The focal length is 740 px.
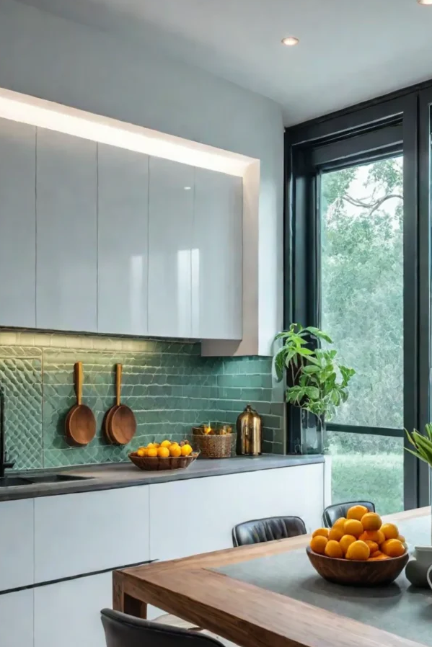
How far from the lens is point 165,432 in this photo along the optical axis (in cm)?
442

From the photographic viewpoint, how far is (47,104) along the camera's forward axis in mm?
3407

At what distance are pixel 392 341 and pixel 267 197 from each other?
1.12 m

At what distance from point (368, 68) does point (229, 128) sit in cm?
82

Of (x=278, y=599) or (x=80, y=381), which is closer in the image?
(x=278, y=599)

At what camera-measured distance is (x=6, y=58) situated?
3.23 m

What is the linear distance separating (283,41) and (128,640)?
114 inches

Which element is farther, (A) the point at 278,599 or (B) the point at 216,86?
(B) the point at 216,86

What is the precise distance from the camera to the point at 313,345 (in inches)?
181

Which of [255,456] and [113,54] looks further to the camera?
[255,456]

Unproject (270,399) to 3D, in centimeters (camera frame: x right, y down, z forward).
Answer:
(33, 46, 446)

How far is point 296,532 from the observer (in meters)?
2.85

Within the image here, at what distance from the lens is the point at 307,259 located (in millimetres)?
4621

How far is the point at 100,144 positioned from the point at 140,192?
0.32 metres

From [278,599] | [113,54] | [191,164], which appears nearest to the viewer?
[278,599]

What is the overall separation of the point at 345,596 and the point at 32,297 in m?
2.08

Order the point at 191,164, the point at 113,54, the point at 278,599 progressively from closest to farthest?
the point at 278,599, the point at 113,54, the point at 191,164

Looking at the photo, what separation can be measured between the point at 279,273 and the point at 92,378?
1.28m

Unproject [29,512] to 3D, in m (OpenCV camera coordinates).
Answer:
(-0.76, 0.77, 3.05)

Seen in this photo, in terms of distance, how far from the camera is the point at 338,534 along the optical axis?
2.00 meters

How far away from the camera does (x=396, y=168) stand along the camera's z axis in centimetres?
418

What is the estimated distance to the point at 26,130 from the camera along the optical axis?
340 cm

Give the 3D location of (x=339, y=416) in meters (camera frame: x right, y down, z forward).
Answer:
(0.73, 0.55, 4.43)
